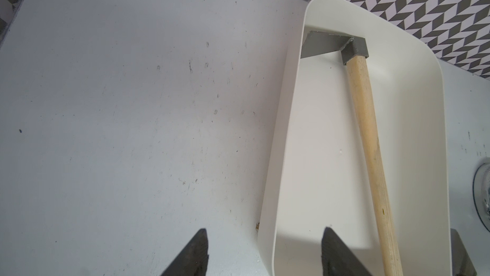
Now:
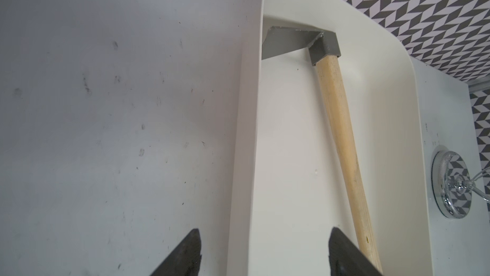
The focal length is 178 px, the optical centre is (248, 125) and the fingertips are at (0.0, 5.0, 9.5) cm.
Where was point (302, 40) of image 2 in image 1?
[335, 44]
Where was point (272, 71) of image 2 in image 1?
[308, 69]
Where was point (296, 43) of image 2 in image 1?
[330, 47]
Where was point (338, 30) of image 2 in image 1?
[368, 37]
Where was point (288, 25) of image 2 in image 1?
[324, 31]
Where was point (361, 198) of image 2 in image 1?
[379, 176]
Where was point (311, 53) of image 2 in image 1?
[343, 55]
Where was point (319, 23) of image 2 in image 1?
[351, 31]
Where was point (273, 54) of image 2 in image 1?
[310, 54]
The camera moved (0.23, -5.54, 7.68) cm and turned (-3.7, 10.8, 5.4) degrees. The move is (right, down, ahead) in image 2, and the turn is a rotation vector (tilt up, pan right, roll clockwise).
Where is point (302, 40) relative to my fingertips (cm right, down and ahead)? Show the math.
In image 1: (335, 44)
Lens distortion: small
With the camera's turn undone = (335, 44) rotated by (3.7, -10.8, -5.4) degrees = (291, 30)
Parallax in x = 291 - 302 = -11 px
Pixels from centre = 291 - 248 = 43 px
Depth = (focal length × move right - pixels from centre × move ahead) / parallax = (178 × 0.23 - 43 × 7.68) / (-11) = (40.94 - 330.24) / (-11) = -289.3 / (-11) = 26.3 cm
Right of the camera ≈ 7.8 cm
Down from the camera ≈ -11.7 cm
Offset = (right, down, depth) - fingertips = (7.8, -11.7, 26.3) - (0.0, 5.0, 9.5) = (7.8, -16.7, 16.8) cm
Between the fingers? no
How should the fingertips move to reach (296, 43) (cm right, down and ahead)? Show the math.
In image 1: (330, 47)
Lens distortion: small
With the camera's turn undone = (330, 47) rotated by (3.7, -10.8, -5.4) degrees = (286, 33)
Parallax in x = 286 - 296 = -10 px
Pixels from centre = 286 - 248 = 38 px
Depth = (focal length × move right - pixels from centre × move ahead) / parallax = (178 × 0.23 - 38 × 7.68) / (-10) = (40.94 - 291.84) / (-10) = -250.9 / (-10) = 25.1 cm
Right of the camera ≈ 6.7 cm
Down from the camera ≈ -10.7 cm
Offset = (right, down, depth) - fingertips = (6.7, -10.7, 25.1) - (0.0, 5.0, 9.5) = (6.7, -15.7, 15.6) cm
Between the fingers? no
